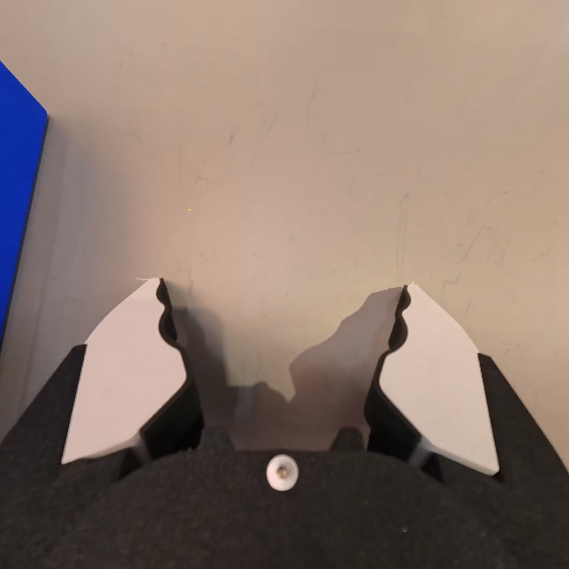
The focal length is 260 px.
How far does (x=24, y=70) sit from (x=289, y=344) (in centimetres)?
22.1

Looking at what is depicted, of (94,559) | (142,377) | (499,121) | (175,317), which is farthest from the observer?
(499,121)

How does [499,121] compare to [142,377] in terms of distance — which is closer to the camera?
[142,377]

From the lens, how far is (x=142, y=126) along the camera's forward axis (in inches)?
6.02

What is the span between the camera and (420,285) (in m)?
0.139

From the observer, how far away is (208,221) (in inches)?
5.67

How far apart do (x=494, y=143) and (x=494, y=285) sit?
84 millimetres

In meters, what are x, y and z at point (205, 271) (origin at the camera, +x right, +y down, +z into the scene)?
(-0.042, -0.006, 0.139)

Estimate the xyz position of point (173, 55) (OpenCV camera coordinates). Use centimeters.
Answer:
(-6.6, -13.5, 16.1)

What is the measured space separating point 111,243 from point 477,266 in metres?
0.198

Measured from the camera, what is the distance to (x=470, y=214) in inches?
5.75

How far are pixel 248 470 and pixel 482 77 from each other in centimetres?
23.1

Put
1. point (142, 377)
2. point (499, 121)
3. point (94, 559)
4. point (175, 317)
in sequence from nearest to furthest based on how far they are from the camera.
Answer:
point (94, 559) < point (142, 377) < point (175, 317) < point (499, 121)

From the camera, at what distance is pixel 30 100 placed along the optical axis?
0.457ft

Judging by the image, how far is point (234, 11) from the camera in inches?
6.56

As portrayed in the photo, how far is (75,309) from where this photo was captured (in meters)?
0.135

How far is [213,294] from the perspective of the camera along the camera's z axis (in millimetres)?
137

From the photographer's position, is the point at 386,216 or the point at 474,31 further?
the point at 474,31

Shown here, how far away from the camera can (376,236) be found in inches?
5.65

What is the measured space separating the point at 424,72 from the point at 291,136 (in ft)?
0.299

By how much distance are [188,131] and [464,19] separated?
0.602ft

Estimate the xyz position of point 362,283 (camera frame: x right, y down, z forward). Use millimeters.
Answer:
(42, 0, 139)

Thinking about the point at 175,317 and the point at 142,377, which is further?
the point at 175,317
